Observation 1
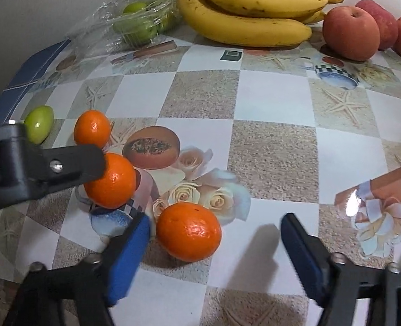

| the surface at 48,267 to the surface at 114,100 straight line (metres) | 0.180 |
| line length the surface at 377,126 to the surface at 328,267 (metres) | 0.149 |
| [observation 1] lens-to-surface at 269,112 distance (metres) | 0.162 |
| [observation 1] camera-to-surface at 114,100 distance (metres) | 0.208 |
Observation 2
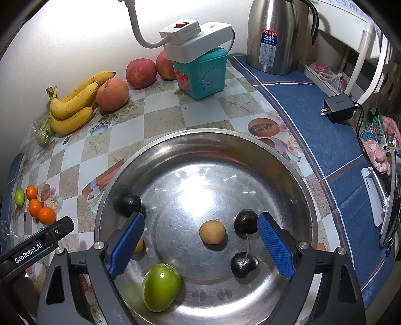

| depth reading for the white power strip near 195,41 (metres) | 0.149 |
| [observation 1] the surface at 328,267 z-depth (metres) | 0.064 |
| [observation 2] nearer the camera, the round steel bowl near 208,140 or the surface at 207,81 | round steel bowl near 208,140 |
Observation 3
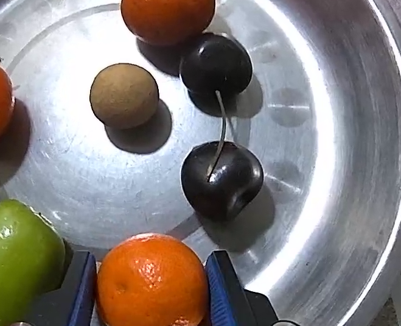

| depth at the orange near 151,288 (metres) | 0.101 |
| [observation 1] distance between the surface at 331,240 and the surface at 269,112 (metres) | 0.108 |
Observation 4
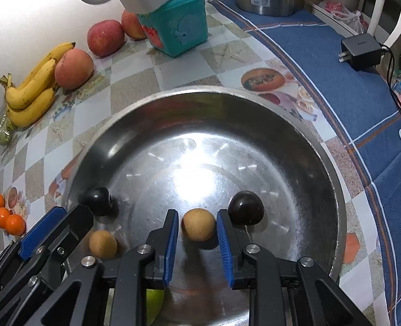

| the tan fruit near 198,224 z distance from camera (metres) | 0.117 |
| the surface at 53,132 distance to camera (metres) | 0.213 |
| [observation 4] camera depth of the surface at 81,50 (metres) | 0.209 |
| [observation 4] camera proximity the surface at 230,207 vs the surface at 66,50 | surface at 230,207 |
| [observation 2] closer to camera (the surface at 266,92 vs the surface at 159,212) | surface at 159,212 |
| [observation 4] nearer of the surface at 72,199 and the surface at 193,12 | surface at 72,199 |
